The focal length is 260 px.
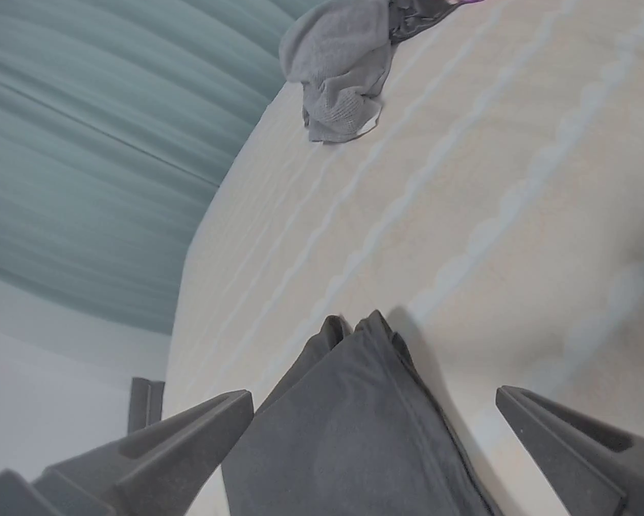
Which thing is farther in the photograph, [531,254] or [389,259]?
[389,259]

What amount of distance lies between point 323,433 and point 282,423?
0.198 ft

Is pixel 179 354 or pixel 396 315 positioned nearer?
pixel 396 315

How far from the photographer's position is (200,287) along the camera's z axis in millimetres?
761

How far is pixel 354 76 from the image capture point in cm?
27.5

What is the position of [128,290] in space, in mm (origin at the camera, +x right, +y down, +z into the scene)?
(-1560, 247, 1915)

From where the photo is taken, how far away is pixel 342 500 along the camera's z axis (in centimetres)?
12.8

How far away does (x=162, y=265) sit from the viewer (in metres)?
1.857

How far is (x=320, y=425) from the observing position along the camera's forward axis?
0.161m

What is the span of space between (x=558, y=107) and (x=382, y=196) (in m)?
0.147

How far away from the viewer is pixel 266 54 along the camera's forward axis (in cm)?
115.4

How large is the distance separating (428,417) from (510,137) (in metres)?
0.172

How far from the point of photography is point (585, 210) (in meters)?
0.087

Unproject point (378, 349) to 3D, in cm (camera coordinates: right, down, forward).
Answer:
(3.3, 5.4, 14.9)

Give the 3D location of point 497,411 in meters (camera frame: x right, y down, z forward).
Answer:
(0.080, 0.073, 0.096)

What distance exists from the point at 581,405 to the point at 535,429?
0.047m

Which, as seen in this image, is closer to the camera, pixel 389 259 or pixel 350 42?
pixel 389 259

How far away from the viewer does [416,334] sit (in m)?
0.148

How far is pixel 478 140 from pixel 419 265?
0.097m

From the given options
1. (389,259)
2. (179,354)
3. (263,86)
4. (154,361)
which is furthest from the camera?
(154,361)

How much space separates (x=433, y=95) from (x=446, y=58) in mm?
56

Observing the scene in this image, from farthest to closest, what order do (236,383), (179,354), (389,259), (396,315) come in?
(179,354) → (236,383) → (389,259) → (396,315)

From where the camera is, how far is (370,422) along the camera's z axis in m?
0.139
